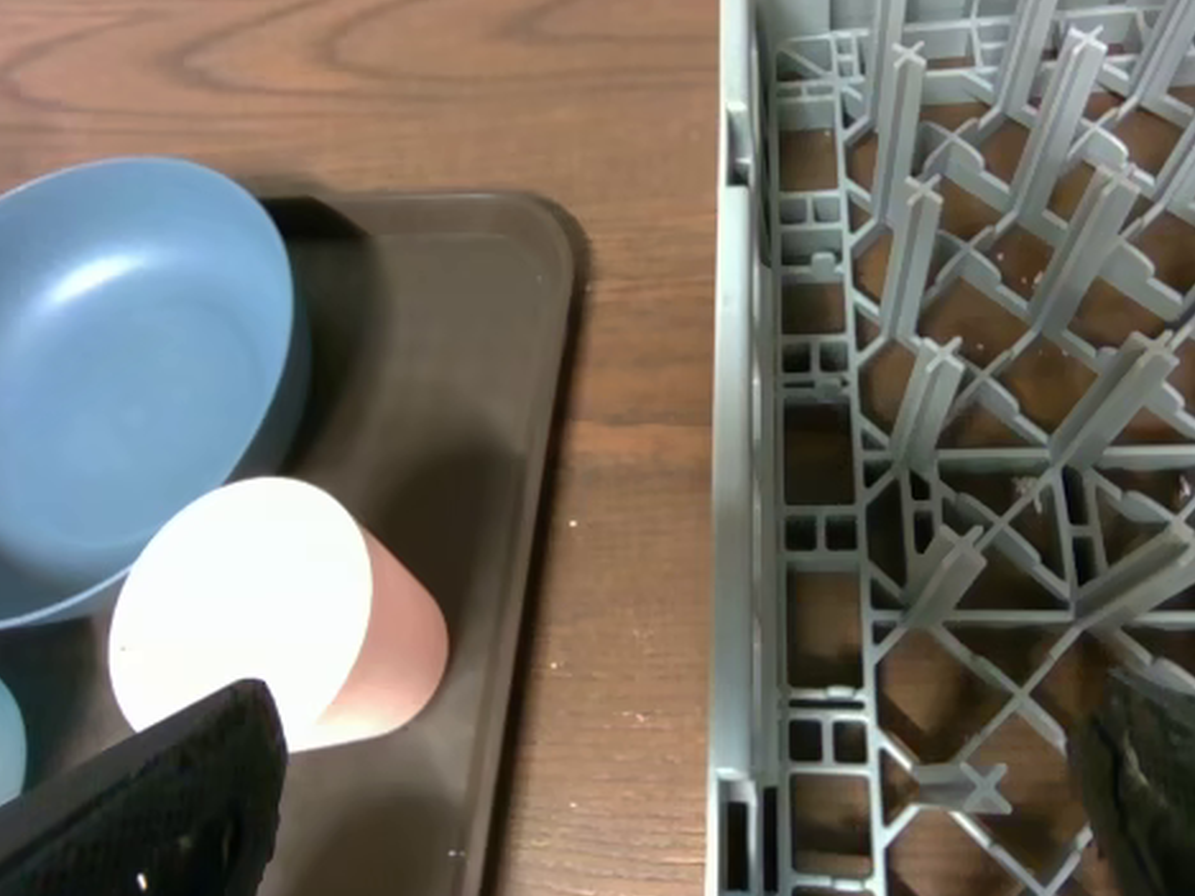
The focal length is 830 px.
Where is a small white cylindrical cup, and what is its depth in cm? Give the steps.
Pixel: (269, 598)
Edges: (123, 592), (445, 634)
Apparent size = √((445 - 123)² + (634 - 592)²) = 325 px
True size ≈ 9.6 cm
Depth = focal length · true size / apparent size = 830 · 9.6 / 325 = 24.5 cm
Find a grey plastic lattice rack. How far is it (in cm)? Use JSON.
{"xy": [1188, 208], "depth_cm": 31.1}
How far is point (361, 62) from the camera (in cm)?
42.9
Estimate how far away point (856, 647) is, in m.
0.27
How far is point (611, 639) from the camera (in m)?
0.29
